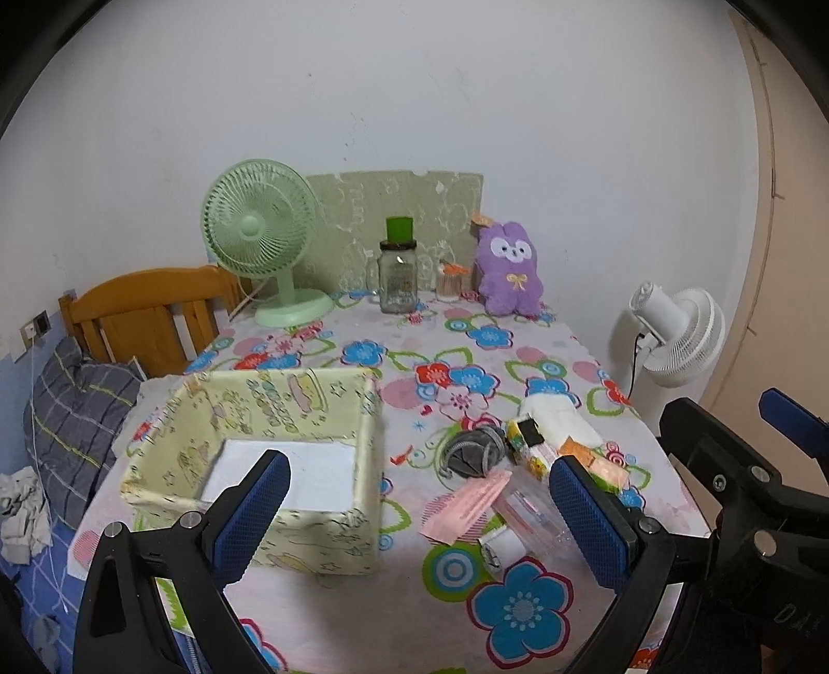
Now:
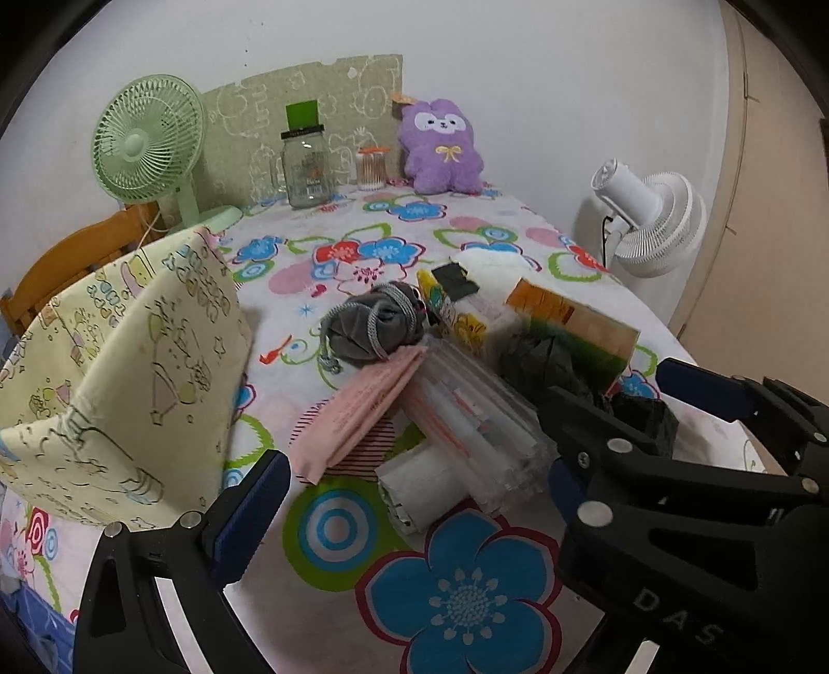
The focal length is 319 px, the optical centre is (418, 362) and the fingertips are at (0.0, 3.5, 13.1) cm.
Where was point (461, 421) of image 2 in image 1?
[527, 515]
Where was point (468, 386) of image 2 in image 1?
[532, 496]
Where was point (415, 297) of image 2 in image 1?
[505, 437]
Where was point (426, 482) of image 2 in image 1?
[510, 547]
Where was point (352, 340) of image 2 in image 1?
[467, 463]
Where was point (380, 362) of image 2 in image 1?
[483, 478]
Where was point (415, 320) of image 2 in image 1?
[502, 451]
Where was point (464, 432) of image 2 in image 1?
[529, 520]
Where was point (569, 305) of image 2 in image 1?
[593, 455]
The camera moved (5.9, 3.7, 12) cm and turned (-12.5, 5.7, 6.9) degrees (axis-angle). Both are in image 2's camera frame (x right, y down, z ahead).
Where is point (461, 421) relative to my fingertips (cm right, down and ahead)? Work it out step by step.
In image 1: (527, 515)
Lens distortion: too large to triangulate
Depth ≈ 13.2 cm
Right of the camera = (x - centre x) × depth / focal length = (461 - 418) × 13.2 / 319 = 1.8 cm
Down from the camera = (y - centre y) × depth / focal length = (421 - 362) × 13.2 / 319 = 2.4 cm
Offset = (right, down, depth) - fingertips = (1.8, 2.4, 13.2) - (0.0, 3.5, 13.1) = (1.8, -1.1, 0.1) cm
Between the fingers? yes
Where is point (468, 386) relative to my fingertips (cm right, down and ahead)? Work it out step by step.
In image 1: (532, 496)
Lens distortion: too large to triangulate
Depth ≈ 14.2 cm
Right of the camera = (x - centre x) × depth / focal length = (468 - 418) × 14.2 / 319 = 2.2 cm
Down from the camera = (y - centre y) × depth / focal length = (386 - 362) × 14.2 / 319 = 1.1 cm
Offset = (right, down, depth) - fingertips = (2.2, 1.1, 14.2) - (0.0, 3.5, 13.1) = (2.2, -2.4, 1.1) cm
Between the fingers? no
